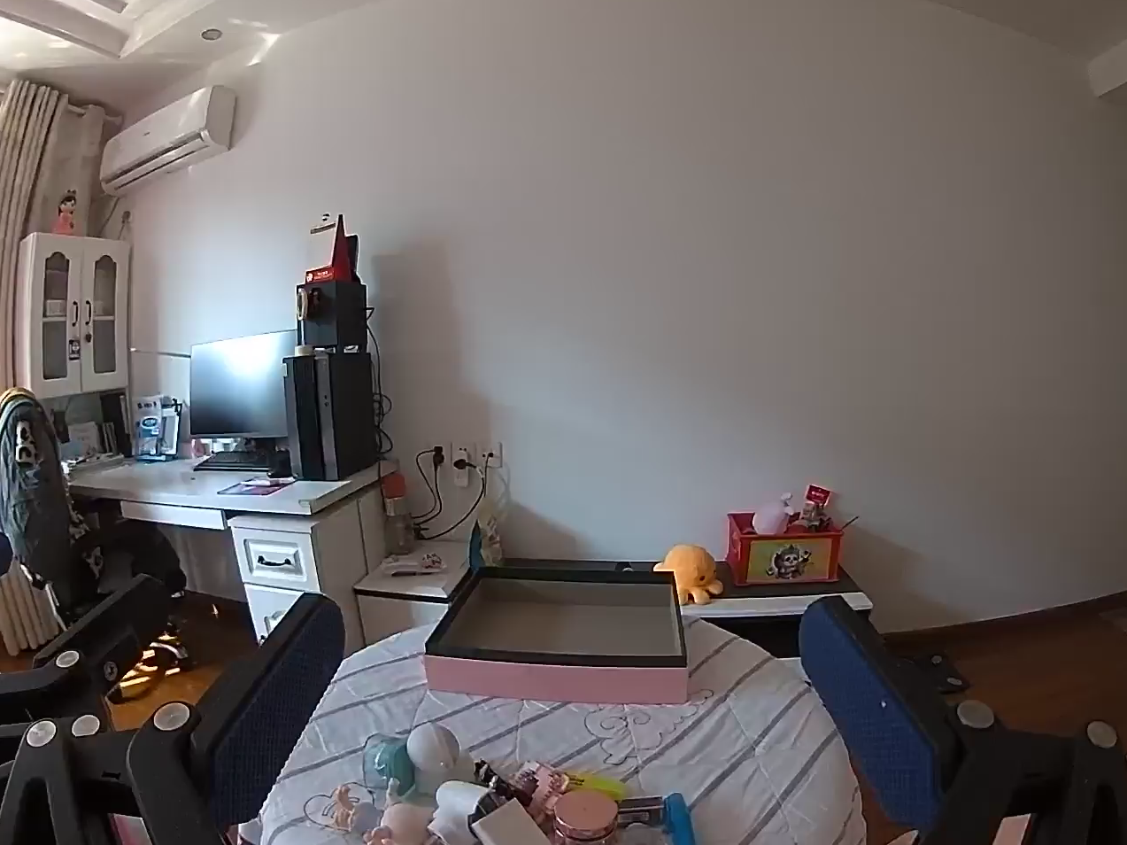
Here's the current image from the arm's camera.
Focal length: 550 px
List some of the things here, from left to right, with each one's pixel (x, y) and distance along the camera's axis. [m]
1. white air conditioner: [197, 127], 1.562 m
2. computer monitor: [237, 384], 1.684 m
3. black computer tower: [330, 399], 1.461 m
4. pink toy figure: [345, 808], 0.336 m
5. pink and black box: [532, 632], 0.688 m
6. pink toy figure: [550, 783], 0.376 m
7. orange plush toy: [693, 568], 1.454 m
8. pink toy figure: [773, 517], 1.541 m
9. red toy box: [796, 555], 1.498 m

